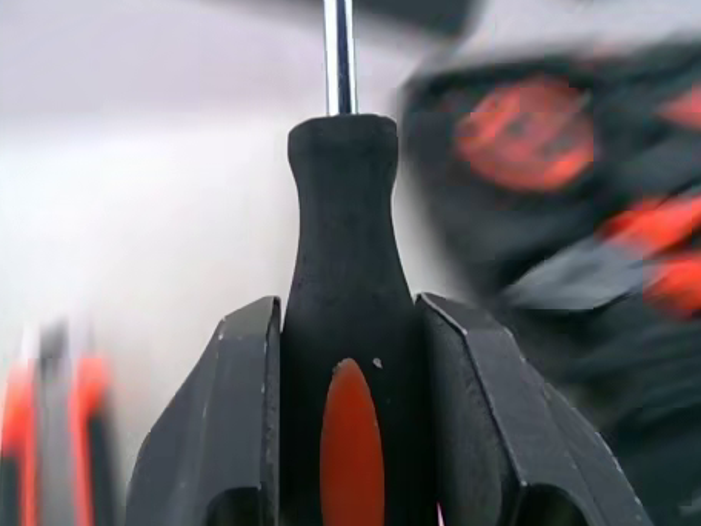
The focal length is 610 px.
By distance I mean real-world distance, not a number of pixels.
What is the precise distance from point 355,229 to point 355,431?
29 millimetres

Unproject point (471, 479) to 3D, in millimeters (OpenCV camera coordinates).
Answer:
(13, 24, 68)

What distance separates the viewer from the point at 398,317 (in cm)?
8.6

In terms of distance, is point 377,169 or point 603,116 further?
point 603,116

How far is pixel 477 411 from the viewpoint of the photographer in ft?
0.222

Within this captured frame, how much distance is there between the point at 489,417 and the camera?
0.213 ft

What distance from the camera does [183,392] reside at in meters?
0.071

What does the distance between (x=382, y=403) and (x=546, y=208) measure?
176 millimetres

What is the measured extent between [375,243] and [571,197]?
17.4cm

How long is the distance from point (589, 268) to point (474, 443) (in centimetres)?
17.0

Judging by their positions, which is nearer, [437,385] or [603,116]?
[437,385]

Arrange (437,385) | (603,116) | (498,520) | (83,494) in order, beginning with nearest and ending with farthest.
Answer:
(498,520)
(437,385)
(83,494)
(603,116)

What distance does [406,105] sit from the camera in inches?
10.26

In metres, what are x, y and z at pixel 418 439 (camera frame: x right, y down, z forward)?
(0.009, 0.023, 0.081)

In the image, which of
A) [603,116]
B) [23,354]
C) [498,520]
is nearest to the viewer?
[498,520]

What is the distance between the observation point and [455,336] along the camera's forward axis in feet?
0.257

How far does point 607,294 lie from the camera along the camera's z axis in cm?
21.5

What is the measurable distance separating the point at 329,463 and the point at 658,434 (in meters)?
0.149

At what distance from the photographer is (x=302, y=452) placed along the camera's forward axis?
0.256 feet

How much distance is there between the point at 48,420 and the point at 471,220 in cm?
15.8

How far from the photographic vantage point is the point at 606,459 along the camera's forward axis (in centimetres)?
6.3

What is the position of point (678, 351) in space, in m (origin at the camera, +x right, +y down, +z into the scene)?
(0.105, 0.029, 0.202)
